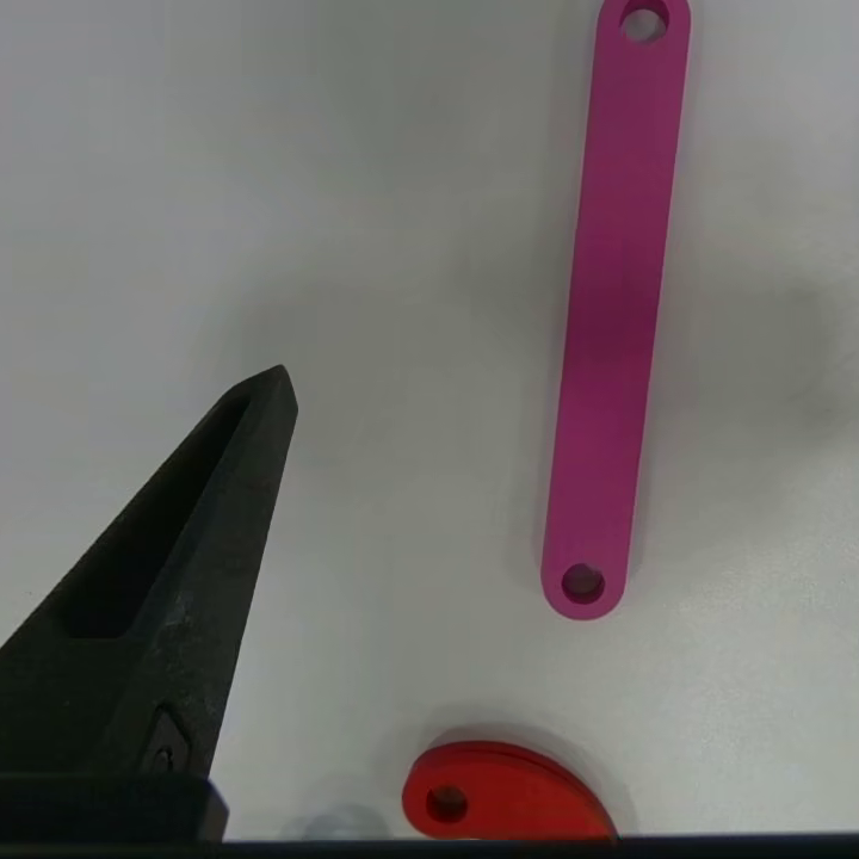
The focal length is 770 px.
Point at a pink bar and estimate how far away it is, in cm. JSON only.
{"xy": [638, 67], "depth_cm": 14.8}
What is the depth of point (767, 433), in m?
0.164
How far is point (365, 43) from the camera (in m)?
0.156
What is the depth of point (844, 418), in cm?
16.3
